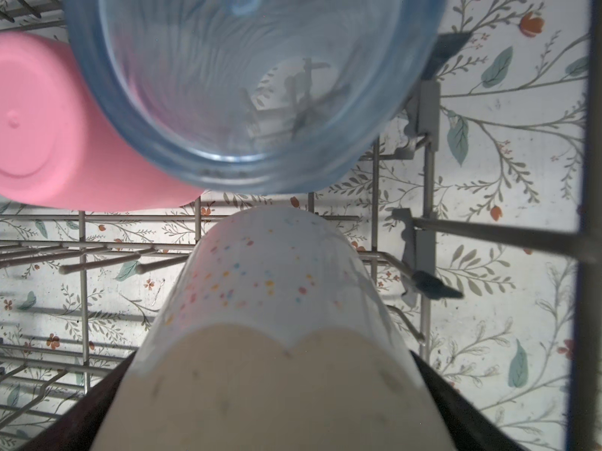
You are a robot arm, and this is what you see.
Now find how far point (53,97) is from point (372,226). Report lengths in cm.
20.5 centimeters.
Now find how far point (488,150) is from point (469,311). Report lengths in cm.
11.8 centimeters.
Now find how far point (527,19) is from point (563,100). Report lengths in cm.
6.1 centimeters.
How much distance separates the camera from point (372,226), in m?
0.217 meters.
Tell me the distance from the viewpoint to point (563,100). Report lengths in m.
0.204 meters.
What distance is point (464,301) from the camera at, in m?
0.216 meters.
